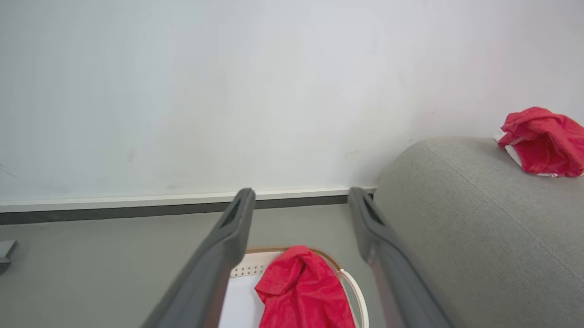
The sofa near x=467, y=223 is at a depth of 16.3 inches.
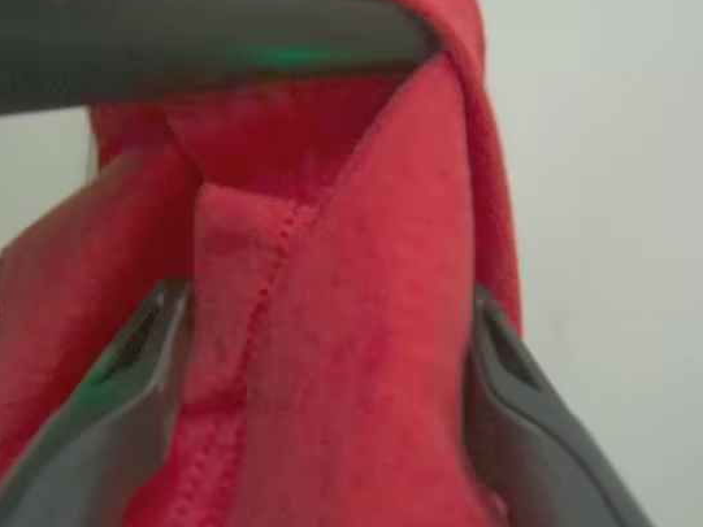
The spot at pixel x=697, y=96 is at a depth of 20.1 inches.
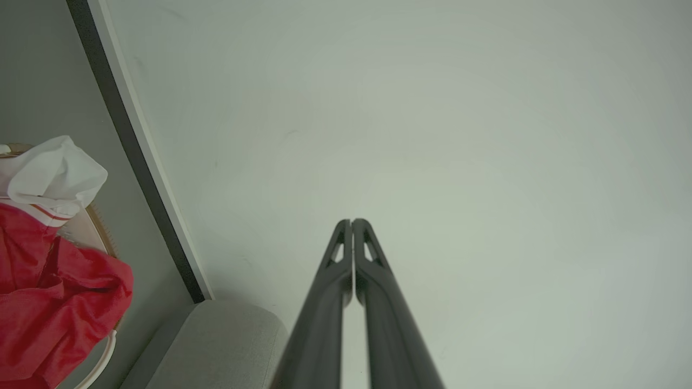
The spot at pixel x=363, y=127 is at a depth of 21.1 inches.
